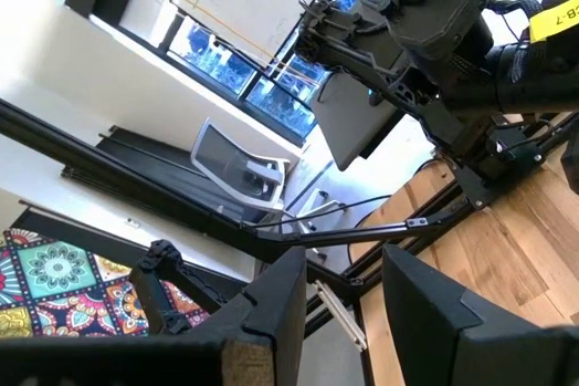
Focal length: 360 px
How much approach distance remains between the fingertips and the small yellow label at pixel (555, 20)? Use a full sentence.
Measured along the approach axis, the fingertips are short of the small yellow label at pixel (555, 20) by 5.8 inches.

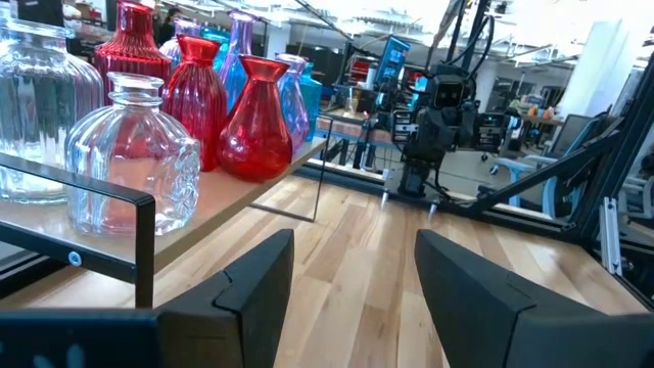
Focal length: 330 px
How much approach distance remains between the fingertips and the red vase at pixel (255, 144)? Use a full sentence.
Measured along the approach axis, the fingertips are short of the red vase at pixel (255, 144) by 6.9 inches.

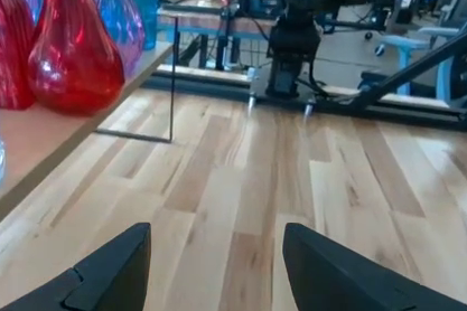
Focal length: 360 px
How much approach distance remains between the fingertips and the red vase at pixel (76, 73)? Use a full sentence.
Measured along the approach axis, the fingertips are short of the red vase at pixel (76, 73) by 6.0 inches.

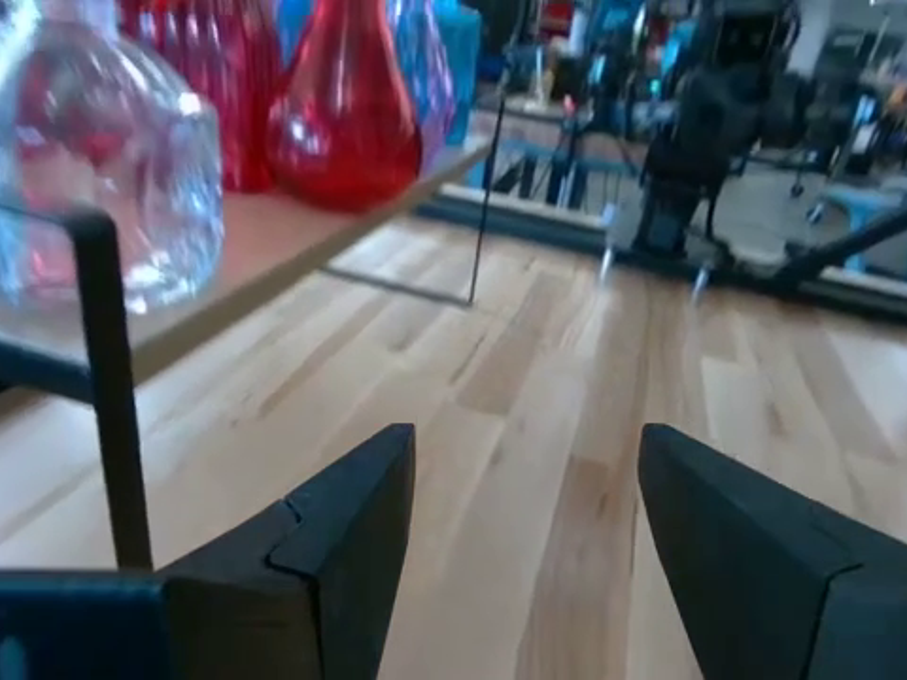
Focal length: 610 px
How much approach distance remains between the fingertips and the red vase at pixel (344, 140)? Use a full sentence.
Measured along the approach axis, the fingertips are short of the red vase at pixel (344, 140) by 6.3 inches.

